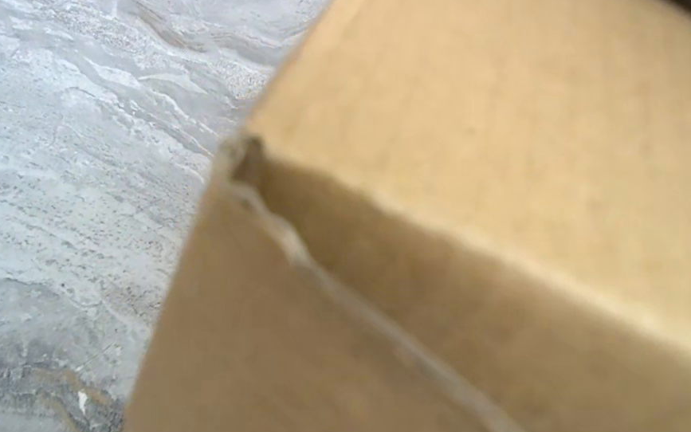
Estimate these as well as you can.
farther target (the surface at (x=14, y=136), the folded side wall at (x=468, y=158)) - The surface at (x=14, y=136)
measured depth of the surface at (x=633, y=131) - 5.3 cm
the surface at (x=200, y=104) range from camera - 29.6 cm
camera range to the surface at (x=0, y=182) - 21.9 cm
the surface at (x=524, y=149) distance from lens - 4.8 cm
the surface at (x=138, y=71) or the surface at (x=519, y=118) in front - The surface at (x=519, y=118)
